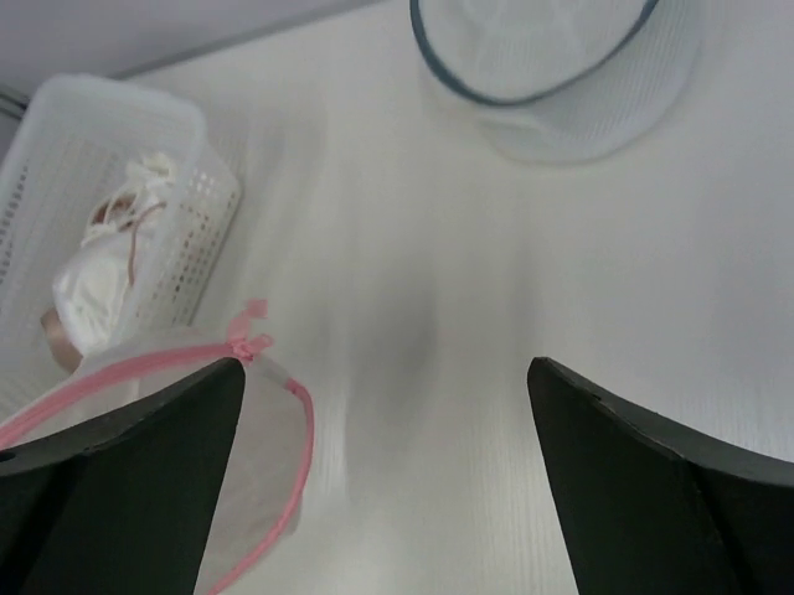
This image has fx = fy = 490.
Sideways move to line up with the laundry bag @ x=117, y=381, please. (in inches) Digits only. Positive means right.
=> -4.3
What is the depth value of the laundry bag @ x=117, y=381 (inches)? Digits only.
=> 7.7
